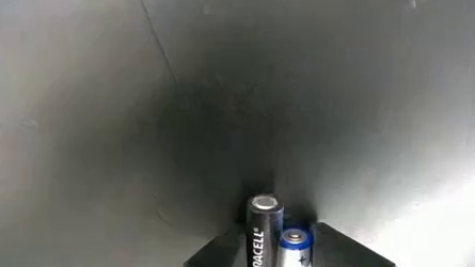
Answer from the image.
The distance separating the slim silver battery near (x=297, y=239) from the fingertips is 1.2 cm.
